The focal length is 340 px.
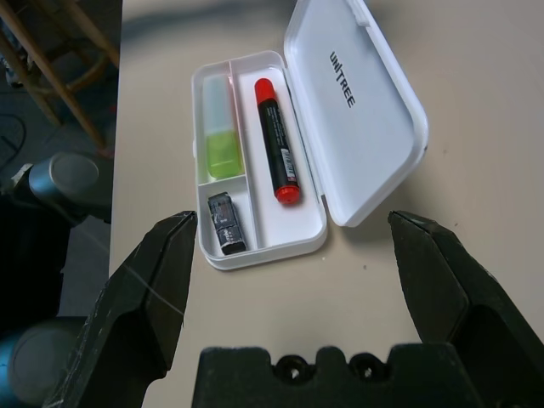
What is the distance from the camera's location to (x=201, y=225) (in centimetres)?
23.8

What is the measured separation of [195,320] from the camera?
209 millimetres

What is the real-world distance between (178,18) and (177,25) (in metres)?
0.013

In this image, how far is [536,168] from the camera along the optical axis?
0.225 metres

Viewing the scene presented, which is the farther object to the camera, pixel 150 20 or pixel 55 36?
pixel 55 36

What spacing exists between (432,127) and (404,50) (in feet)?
0.312

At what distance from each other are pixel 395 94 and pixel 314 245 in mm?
100

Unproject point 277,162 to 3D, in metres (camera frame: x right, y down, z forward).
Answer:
(0.008, -0.030, 0.243)

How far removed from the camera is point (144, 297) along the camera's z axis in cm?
7.7

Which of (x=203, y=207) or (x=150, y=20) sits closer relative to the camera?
(x=203, y=207)

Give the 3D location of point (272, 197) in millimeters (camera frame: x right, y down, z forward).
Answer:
(4, -5, 243)

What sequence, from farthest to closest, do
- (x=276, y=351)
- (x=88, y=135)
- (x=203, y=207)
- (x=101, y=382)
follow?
(x=88, y=135)
(x=203, y=207)
(x=276, y=351)
(x=101, y=382)

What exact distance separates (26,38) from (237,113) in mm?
1086

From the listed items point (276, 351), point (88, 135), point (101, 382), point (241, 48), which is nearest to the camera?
point (101, 382)

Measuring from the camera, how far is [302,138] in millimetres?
258

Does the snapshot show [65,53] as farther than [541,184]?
Yes

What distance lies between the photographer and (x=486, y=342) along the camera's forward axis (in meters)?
0.074

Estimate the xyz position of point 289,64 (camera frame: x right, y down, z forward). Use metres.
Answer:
(0.020, -0.121, 0.290)

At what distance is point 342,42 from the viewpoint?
8.76 inches

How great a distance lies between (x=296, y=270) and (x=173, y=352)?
130mm

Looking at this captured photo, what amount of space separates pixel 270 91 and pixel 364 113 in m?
0.109

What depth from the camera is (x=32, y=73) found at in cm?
121.0

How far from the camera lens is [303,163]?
252 mm
